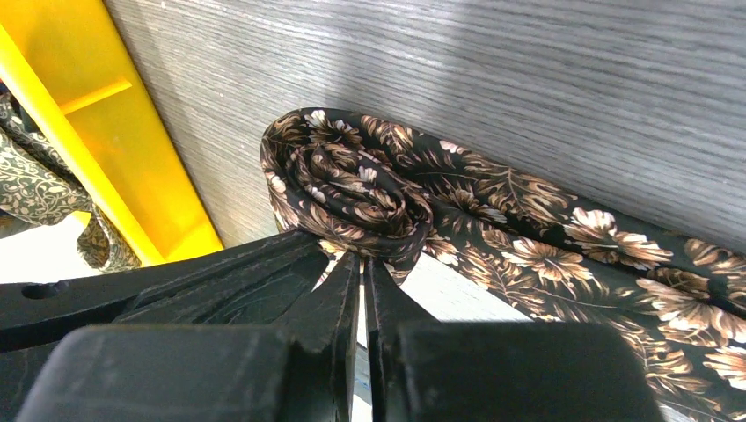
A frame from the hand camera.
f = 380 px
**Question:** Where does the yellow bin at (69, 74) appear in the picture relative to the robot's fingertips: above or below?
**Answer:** above

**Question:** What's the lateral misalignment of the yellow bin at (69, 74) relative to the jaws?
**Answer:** left 6.0 inches

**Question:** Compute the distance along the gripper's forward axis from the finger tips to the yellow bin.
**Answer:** 4.0 inches

